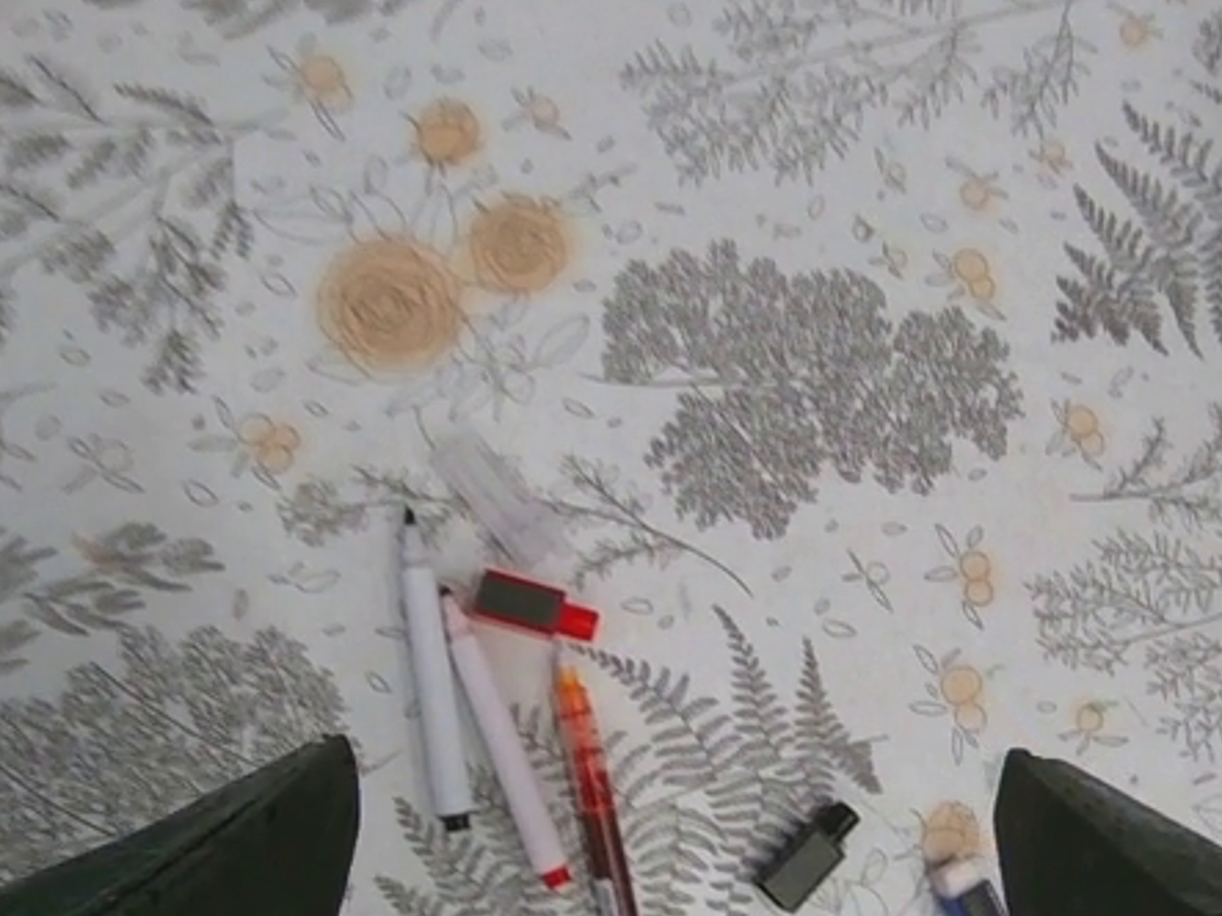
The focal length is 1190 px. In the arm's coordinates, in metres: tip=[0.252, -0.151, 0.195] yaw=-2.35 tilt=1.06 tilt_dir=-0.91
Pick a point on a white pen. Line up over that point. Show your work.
White pen: at (514, 773)
Going straight down, the gripper lands at: (535, 813)
Offset right in the image ≈ -0.006 m
Offset up in the image ≈ 0.010 m
Image right, in the arm's axes = (cos(yaw), sin(yaw)) = (cos(-2.35), sin(-2.35)) = (-0.703, -0.711)
Image up, in the arm's axes = (-sin(yaw), cos(yaw)) = (0.711, -0.703)
Move = offset right × image right + offset up × image up = -0.006 × (-0.703, -0.711) + 0.010 × (0.711, -0.703) = (0.011, -0.003) m
Goal = tip + move = (0.252, -0.151) + (0.011, -0.003) = (0.263, -0.154) m
Distance to move = √(0.011² + (-0.003)²) = 0.011 m
Lined up to begin with (within 0.02 m)? 0.011 < 0.02, so yes
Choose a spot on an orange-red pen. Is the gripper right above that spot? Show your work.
Orange-red pen: at (588, 768)
Going straight down, the gripper lands at: (535, 813)
Offset right in the image ≈ 0.014 m
Offset up in the image ≈ 0.012 m
Image right, in the arm's axes = (cos(yaw), sin(yaw)) = (cos(-2.35), sin(-2.35)) = (-0.703, -0.711)
Image up, in the arm's axes = (-sin(yaw), cos(yaw)) = (0.711, -0.703)
Move = offset right × image right + offset up × image up = 0.014 × (-0.703, -0.711) + 0.012 × (0.711, -0.703) = (-0.001, -0.018) m
Goal = tip + move = (0.252, -0.151) + (-0.001, -0.018) = (0.251, -0.169) m
Distance to move = √((-0.001)² + (-0.018)²) = 0.018 m
Lined up (within 0.02 m)? 0.018 < 0.02, so yes
